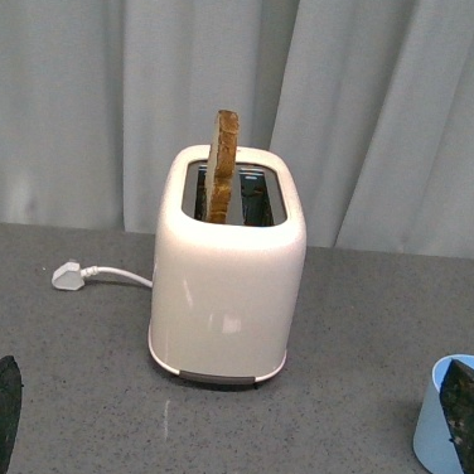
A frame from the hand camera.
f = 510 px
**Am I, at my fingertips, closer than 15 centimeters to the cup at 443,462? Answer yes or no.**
no

